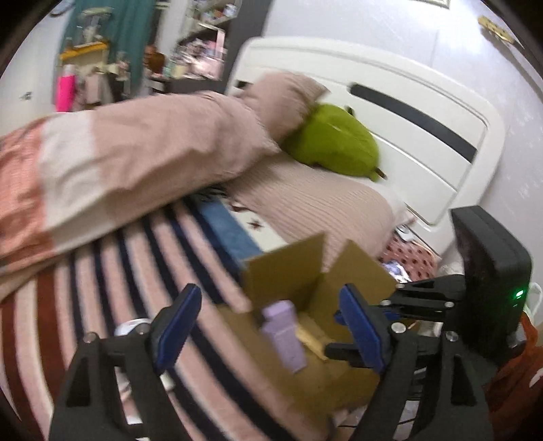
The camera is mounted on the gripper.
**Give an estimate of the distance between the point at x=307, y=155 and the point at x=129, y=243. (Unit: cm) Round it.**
~57 cm

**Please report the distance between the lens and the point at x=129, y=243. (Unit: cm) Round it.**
Around 39 cm.

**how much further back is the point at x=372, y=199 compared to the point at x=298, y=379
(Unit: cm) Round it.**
My estimate is 26 cm.

